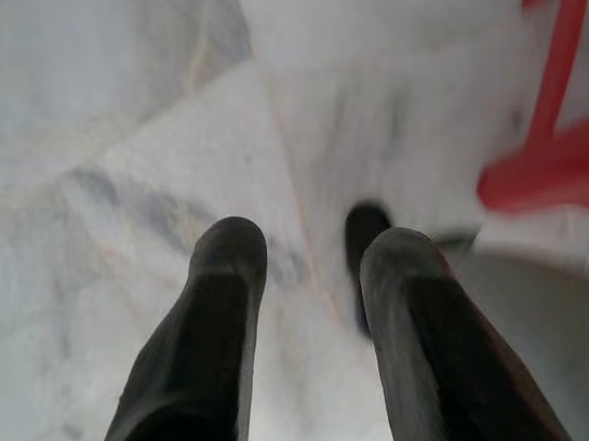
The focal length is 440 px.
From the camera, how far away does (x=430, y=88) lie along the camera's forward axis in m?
0.641

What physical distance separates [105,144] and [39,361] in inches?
13.72

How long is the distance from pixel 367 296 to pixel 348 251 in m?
0.539

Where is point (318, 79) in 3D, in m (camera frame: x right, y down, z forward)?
(0.034, -0.207, 0.647)

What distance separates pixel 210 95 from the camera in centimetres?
65.3

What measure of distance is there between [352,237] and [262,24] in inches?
13.55

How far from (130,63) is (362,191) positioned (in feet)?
1.318

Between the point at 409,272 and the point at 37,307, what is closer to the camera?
the point at 409,272

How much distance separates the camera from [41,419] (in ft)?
2.124

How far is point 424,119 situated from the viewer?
0.639 m

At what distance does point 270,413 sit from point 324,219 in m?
0.293

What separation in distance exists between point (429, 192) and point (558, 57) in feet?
0.725

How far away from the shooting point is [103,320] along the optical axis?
2.125 feet

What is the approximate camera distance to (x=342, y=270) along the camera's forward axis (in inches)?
24.96

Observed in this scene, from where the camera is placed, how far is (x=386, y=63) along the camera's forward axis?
64.5 centimetres

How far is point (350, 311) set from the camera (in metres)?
0.631

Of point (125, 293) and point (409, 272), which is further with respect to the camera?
point (125, 293)

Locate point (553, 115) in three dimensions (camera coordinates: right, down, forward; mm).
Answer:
(294, -119, 503)

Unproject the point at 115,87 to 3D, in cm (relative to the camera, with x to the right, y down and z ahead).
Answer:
(-27.4, -20.4, 66.1)

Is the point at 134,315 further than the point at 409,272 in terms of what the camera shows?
Yes

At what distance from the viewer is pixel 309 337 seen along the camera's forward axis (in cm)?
63.2
